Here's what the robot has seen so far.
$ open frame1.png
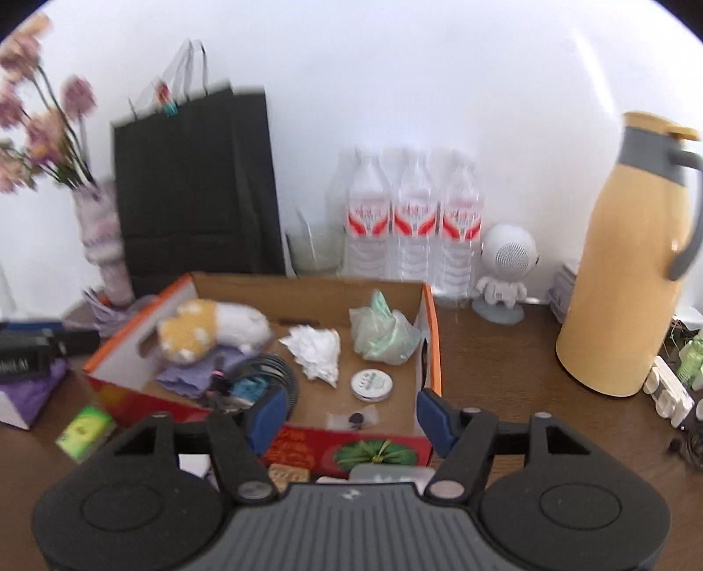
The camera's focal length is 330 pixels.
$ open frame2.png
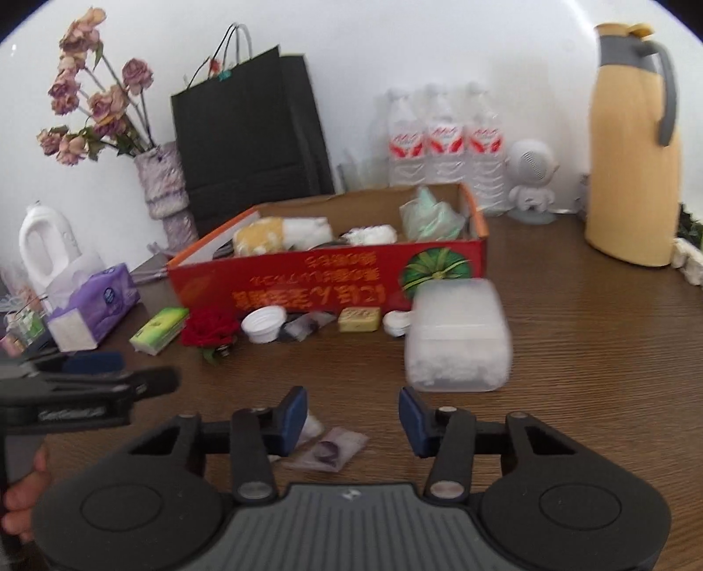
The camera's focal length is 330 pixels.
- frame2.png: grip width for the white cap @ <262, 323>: 4.0cm
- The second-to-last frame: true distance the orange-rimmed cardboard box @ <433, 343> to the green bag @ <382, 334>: 7.0cm
